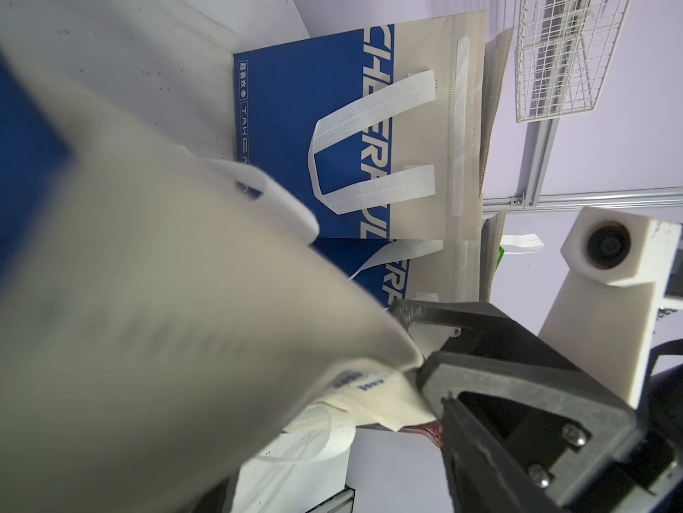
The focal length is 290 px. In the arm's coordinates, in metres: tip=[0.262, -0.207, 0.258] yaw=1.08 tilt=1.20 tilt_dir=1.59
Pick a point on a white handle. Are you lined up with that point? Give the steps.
White handle: pixel (410, 184)
Spot straight below the gripper: (19, 336)
Error right in the picture ~ 0.175 m
Error up in the picture ~ 0.108 m
Picture right, in the arm's axes = (cos(yaw), sin(yaw)) = (cos(1.08), sin(1.08)) = (0.471, 0.882)
Picture up, in the arm's axes = (-sin(yaw), cos(yaw)) = (-0.882, 0.471)
Move = error right * picture right + error up * picture up = 0.175 * (0.471, 0.882) + 0.108 * (-0.882, 0.471) = (-0.013, 0.205) m
Goal = tip + move = (0.262, -0.207) + (-0.013, 0.205) = (0.249, -0.002) m
Distance to move = sqrt((-0.013)**2 + 0.205**2) = 0.205 m
Lined up (within 0.02 m)? 0.205 >= 0.02, so no
